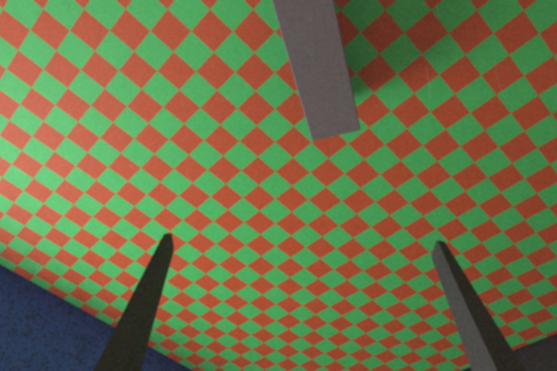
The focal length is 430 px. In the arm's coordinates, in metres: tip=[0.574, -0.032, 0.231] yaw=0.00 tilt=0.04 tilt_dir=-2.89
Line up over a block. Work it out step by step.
Block: pixel (318, 65)
Spot straight below the gripper: (303, 64)
Offset right in the picture ≈ 0.010 m
Offset up in the picture ≈ 0.000 m
Picture right, in the arm's axes = (cos(yaw), sin(yaw)) = (cos(0.00), sin(0.00)) = (1.000, 0.000)
Picture up, in the arm's axes = (-sin(yaw), cos(yaw)) = (0.000, 1.000)
Move = offset right × picture right + offset up × picture up = 0.010 × (1.000, 0.000) + 0.000 × (0.000, 1.000) = (0.010, 0.000) m
Target = tip + move = (0.574, -0.032) + (0.010, 0.000) = (0.584, -0.032) m
Distance to move = √(0.010² + 0.000²) = 0.010 m
Lined up before moving (within 0.02 m)? 0.010 < 0.02, so yes
